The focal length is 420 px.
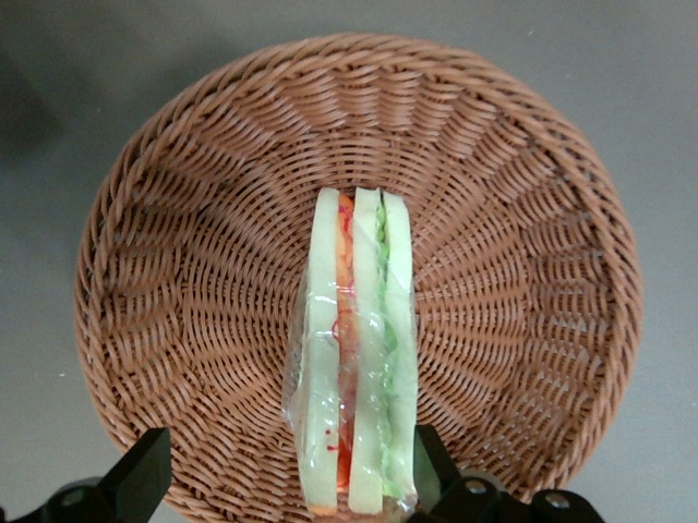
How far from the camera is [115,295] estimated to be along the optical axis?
0.23m

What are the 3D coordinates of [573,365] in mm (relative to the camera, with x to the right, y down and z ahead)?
(126, 56, 239)

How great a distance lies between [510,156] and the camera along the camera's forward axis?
8.73 inches

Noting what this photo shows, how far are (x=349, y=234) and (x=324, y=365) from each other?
6.8 centimetres

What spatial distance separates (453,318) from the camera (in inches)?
10.20

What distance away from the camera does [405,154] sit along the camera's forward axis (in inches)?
9.56

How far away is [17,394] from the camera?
284 mm

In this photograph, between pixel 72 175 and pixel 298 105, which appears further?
pixel 72 175

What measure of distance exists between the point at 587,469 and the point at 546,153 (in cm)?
22.8

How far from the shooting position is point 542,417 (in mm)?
249

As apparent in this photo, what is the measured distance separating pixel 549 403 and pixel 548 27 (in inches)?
8.57

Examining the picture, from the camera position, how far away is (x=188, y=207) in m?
0.24

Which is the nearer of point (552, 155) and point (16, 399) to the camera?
point (552, 155)

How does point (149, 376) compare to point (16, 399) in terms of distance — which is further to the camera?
point (16, 399)

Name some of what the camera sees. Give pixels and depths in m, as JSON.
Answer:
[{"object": "sandwich", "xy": [351, 361], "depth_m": 0.177}]

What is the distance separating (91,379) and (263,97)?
0.17m

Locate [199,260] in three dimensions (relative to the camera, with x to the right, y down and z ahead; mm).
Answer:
(-93, -4, 257)

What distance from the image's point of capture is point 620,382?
0.22 meters
